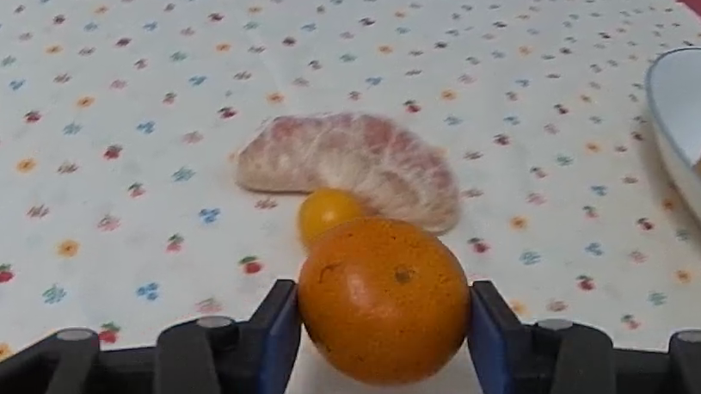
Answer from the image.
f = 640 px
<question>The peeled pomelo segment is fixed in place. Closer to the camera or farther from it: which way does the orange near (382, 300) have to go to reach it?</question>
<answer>Farther.</answer>
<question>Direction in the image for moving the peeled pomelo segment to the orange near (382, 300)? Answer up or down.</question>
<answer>Down.</answer>
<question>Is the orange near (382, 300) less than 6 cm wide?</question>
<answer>Yes.</answer>
